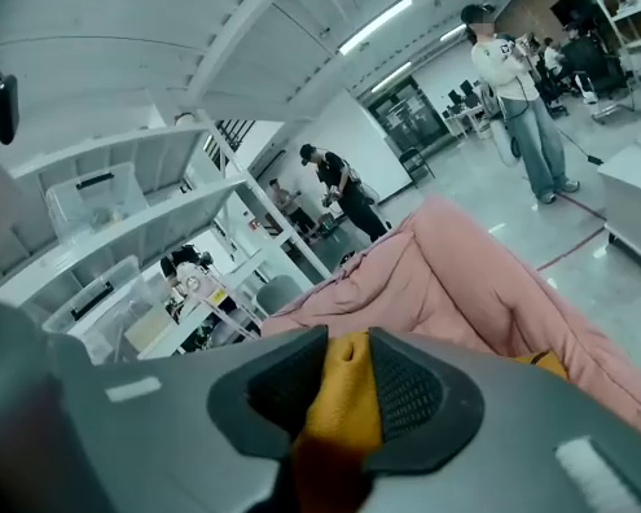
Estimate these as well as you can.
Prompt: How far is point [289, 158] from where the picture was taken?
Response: 4.57 meters

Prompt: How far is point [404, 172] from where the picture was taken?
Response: 3.92 meters

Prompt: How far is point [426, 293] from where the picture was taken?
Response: 0.45 meters

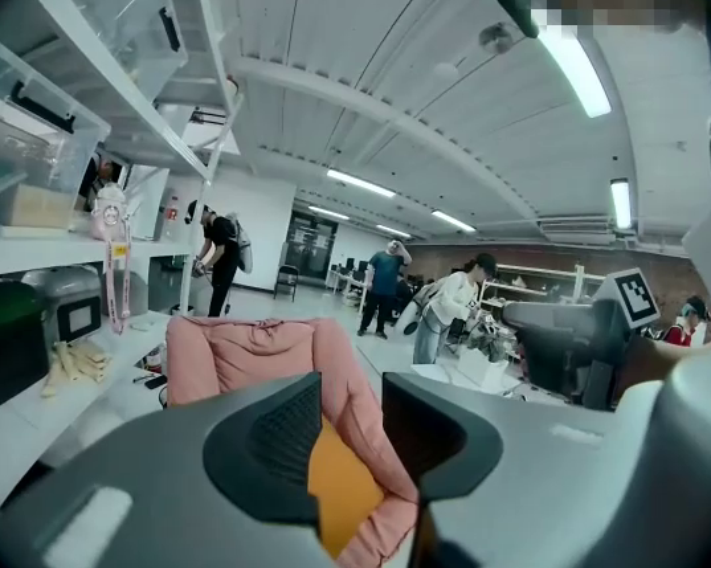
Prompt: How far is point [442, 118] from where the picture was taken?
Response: 1.68 meters

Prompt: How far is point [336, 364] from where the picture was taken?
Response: 0.73 meters

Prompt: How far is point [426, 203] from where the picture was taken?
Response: 4.21 meters

